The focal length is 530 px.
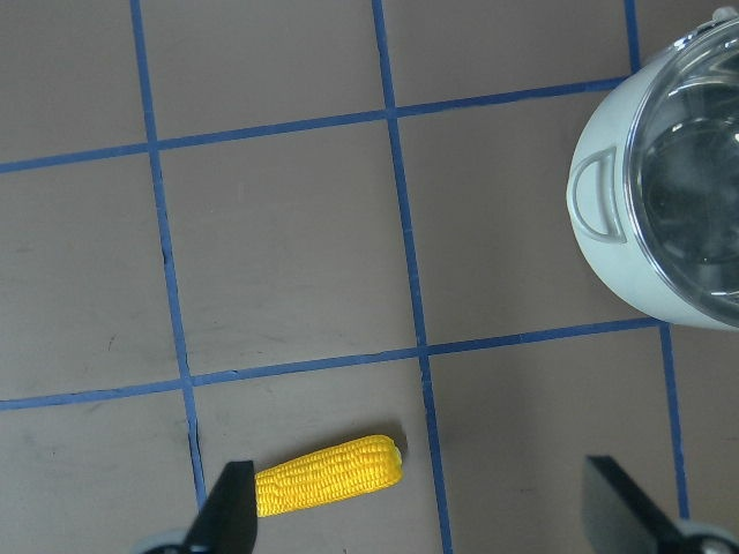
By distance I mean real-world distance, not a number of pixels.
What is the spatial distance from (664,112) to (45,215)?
1.952ft

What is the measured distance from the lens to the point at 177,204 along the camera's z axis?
0.537 meters

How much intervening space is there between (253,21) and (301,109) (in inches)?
3.93

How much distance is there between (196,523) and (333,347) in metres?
0.423

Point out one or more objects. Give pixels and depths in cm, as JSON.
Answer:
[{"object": "corn", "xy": [329, 476], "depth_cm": 49.4}, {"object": "pot", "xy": [612, 255], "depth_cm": 44.5}]

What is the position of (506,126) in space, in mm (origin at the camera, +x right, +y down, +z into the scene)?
(130, -148, 529)

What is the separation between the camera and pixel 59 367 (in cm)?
54.2

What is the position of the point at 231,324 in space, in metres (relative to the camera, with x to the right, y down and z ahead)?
(-0.144, 0.049, 0.538)

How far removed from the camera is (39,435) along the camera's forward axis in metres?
0.544

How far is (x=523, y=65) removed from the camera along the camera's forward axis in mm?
527

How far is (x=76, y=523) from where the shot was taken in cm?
54.5

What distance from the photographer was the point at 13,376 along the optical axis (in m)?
0.543

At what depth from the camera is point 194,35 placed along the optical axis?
20.97 inches

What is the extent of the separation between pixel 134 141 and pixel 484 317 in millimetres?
393

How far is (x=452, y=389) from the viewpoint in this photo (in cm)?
53.5
